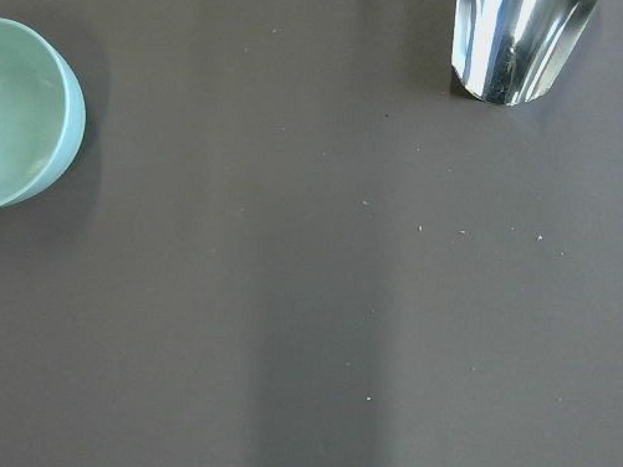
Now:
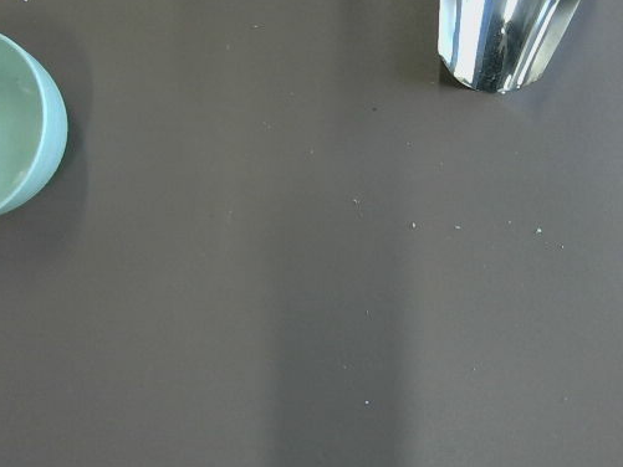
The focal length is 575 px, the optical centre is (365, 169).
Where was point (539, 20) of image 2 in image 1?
[547, 39]
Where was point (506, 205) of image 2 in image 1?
[510, 213]
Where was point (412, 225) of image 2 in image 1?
[419, 228]
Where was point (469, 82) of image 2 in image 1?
[479, 94]
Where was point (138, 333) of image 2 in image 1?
[146, 324]
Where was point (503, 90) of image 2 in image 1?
[511, 103]
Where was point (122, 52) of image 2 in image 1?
[142, 50]
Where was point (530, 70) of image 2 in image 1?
[537, 85]
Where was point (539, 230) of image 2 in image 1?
[539, 237]
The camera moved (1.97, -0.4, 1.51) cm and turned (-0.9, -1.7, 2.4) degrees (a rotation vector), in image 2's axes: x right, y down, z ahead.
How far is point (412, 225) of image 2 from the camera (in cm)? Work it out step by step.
Match in image 1: (419, 228)
Lens distortion: small
Without the rotation = (419, 228) rotated by (0.9, 1.7, -2.4) degrees = (438, 216)
Parallax in x = 438 - 412 = 26 px
Pixels from centre = 438 - 365 = 73 px
Depth = (focal length · move right - pixels from centre · move ahead) / parallax = (575 · 1.97 - 73 · 1.51) / 26 = (1132.75 - 110.23) / 26 = 1022.52 / 26 = 39.3 cm
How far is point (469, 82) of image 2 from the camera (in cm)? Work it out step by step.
Match in image 1: (479, 94)
Lens distortion: small
Without the rotation = (479, 94) rotated by (0.9, 1.7, -2.4) degrees = (494, 79)
Parallax in x = 494 - 469 = 25 px
Pixels from centre = 494 - 365 = 129 px
Depth = (focal length · move right - pixels from centre · move ahead) / parallax = (575 · 1.97 - 129 · 1.51) / 25 = (1132.75 - 194.79) / 25 = 937.96 / 25 = 37.5 cm
